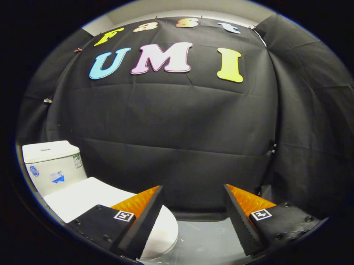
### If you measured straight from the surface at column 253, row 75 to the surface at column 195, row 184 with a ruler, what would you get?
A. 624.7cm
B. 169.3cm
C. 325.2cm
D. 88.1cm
D

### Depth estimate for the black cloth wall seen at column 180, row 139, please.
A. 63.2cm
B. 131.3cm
A

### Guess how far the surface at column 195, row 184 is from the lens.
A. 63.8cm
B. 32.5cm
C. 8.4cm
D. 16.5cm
A

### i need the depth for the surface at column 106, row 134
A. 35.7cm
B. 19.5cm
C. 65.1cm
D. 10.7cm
C

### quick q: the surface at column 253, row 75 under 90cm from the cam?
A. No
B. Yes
B

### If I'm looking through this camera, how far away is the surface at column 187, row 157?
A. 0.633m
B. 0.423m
A

